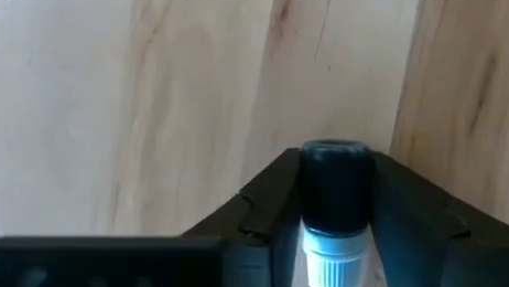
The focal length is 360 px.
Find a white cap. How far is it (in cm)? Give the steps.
Location: (337, 255)
Endpoints: (307, 263), (366, 266)
Size in pixels = sqrt((366 - 307)^2 + (266 - 263)^2) = 59 px
Real size: about 1.6 cm
Distance from the camera = focal length * real size / size in pixels = 360 * 1.6 / 59 = 9.8 cm
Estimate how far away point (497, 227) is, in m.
0.062
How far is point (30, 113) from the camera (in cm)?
11.1
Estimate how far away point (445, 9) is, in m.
0.106
